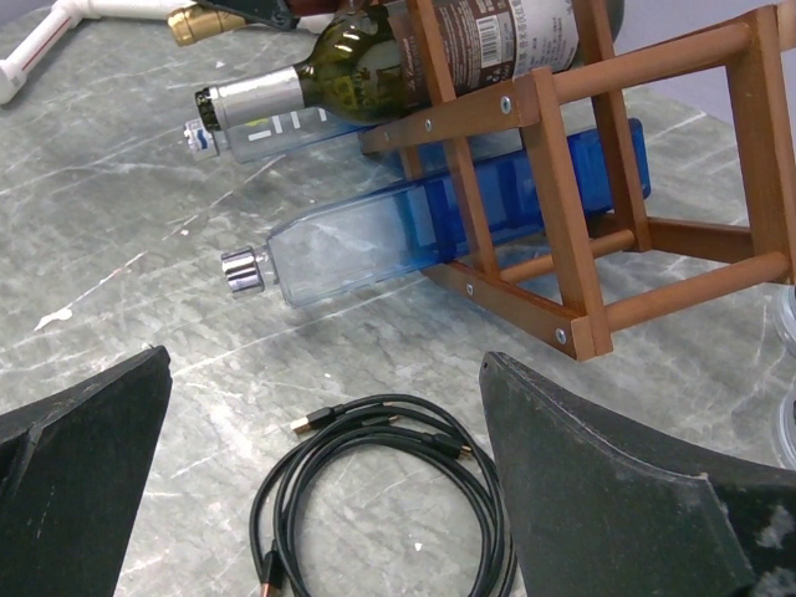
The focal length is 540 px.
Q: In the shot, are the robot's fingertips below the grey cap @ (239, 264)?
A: yes
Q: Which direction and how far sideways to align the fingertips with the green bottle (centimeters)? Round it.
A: 11 centimetres right
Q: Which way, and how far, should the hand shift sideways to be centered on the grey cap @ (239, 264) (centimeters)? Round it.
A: 7 centimetres left
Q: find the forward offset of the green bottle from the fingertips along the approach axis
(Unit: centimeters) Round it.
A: around 27 centimetres
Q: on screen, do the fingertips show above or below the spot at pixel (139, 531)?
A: above
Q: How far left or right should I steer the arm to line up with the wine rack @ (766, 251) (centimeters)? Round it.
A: 21 centimetres right
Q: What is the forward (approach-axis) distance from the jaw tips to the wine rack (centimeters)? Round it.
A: around 10 centimetres
